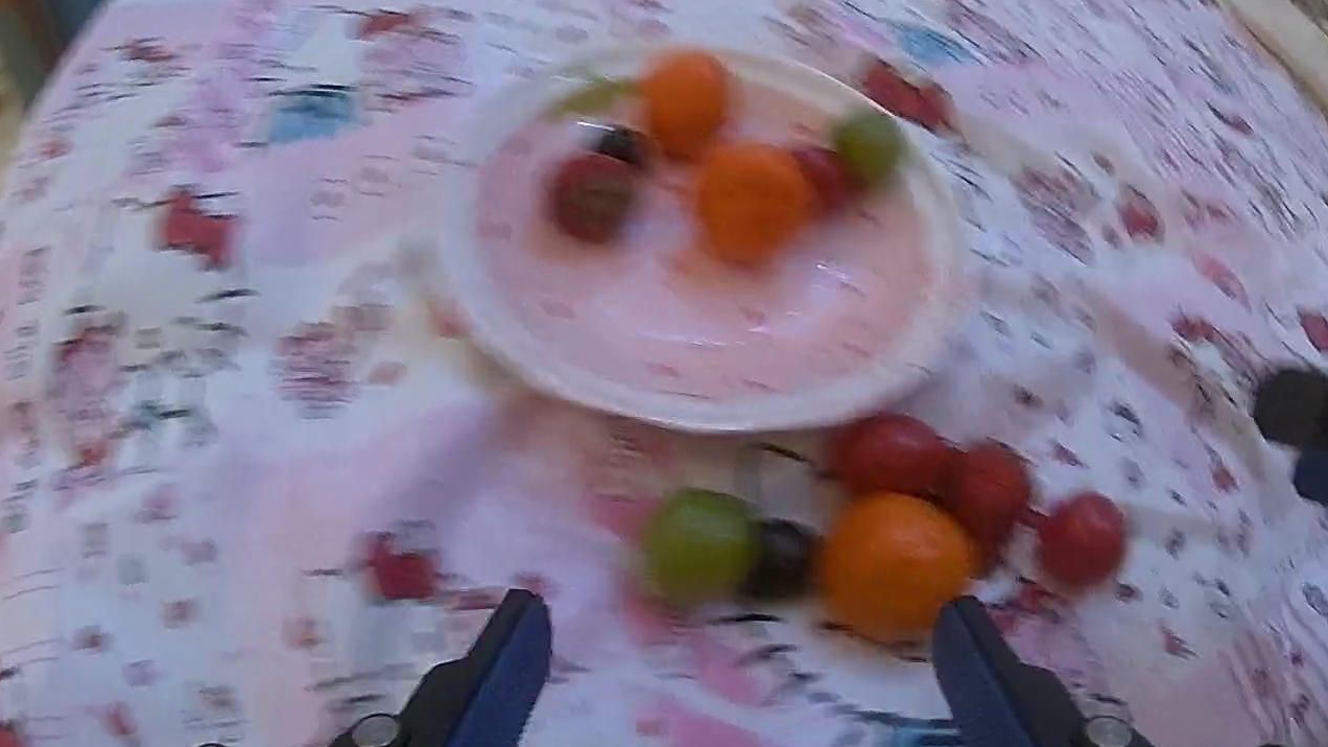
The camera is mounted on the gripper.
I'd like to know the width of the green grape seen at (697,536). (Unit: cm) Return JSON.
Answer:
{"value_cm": 3.0}
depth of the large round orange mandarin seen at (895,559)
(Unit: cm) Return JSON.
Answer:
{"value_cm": 16.3}
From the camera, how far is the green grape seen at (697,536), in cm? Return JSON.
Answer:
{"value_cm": 16.5}
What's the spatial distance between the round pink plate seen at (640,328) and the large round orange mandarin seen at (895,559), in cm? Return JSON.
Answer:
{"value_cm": 11.1}
